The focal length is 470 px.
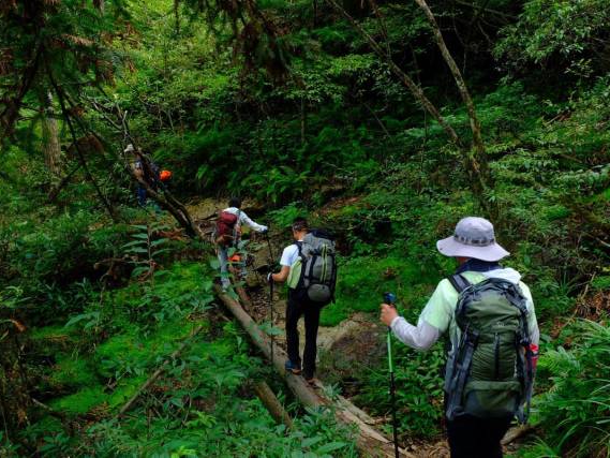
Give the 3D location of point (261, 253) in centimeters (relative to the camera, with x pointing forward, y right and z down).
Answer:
(1145, -107, 60)

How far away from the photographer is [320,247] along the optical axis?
5.73 metres

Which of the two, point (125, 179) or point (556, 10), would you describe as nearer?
point (556, 10)

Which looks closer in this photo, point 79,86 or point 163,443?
point 163,443

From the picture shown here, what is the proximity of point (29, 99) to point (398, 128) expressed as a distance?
30.7 ft

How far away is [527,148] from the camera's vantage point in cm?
818

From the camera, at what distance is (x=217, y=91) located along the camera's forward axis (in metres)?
14.5

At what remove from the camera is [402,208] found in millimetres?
9027

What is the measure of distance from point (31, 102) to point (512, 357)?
5.31 metres

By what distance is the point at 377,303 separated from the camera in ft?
27.0

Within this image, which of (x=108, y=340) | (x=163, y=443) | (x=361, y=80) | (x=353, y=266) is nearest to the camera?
(x=163, y=443)

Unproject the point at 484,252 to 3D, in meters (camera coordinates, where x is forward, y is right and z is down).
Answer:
(3.24, 1.25, 0.16)

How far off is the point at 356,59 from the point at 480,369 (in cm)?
947

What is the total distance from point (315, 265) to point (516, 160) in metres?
3.40

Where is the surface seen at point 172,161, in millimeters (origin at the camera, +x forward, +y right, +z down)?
(15666, -4403, -2242)

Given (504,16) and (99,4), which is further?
(504,16)

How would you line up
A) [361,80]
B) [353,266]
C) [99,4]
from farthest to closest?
[361,80] → [353,266] → [99,4]

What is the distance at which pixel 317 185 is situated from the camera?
12.5 meters

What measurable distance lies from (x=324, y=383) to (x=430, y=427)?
160 cm

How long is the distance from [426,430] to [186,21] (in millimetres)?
15497

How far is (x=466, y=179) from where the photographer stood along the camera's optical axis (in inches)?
328

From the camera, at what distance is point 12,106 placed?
4.58 metres

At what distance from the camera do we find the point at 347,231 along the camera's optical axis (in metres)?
10.5
